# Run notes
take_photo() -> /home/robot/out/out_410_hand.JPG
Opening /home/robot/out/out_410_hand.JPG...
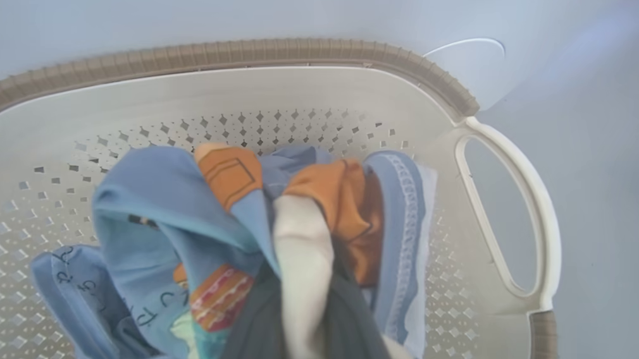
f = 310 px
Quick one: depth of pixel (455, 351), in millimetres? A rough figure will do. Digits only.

181

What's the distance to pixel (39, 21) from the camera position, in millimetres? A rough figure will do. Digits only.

110

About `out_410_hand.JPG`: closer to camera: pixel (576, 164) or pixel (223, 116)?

pixel (223, 116)

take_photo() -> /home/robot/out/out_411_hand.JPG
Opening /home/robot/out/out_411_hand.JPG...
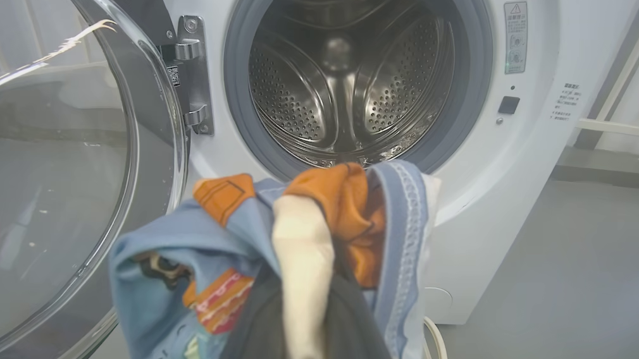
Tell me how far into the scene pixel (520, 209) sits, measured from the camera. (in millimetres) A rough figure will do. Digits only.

457

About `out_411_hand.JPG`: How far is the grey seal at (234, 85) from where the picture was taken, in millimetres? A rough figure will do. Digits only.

367

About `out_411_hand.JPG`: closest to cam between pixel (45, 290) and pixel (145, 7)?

pixel (45, 290)

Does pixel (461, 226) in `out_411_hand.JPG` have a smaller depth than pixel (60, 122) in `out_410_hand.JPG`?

no

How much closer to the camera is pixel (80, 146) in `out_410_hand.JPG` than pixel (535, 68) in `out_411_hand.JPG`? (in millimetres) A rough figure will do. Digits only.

200

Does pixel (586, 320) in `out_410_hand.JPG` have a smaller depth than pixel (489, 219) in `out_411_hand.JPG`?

yes

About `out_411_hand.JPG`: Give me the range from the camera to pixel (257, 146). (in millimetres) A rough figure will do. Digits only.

418

